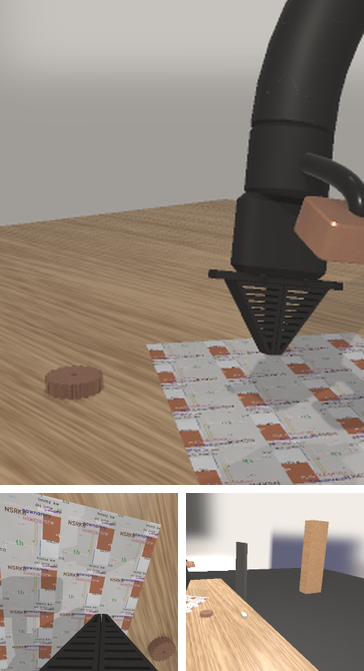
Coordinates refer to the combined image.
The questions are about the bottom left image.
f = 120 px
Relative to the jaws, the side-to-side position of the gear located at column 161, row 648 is 10 cm to the right.
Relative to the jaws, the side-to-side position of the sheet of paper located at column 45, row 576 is 7 cm to the left.
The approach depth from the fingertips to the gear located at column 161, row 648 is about 4 cm.
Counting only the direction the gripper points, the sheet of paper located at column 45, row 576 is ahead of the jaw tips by 5 cm.
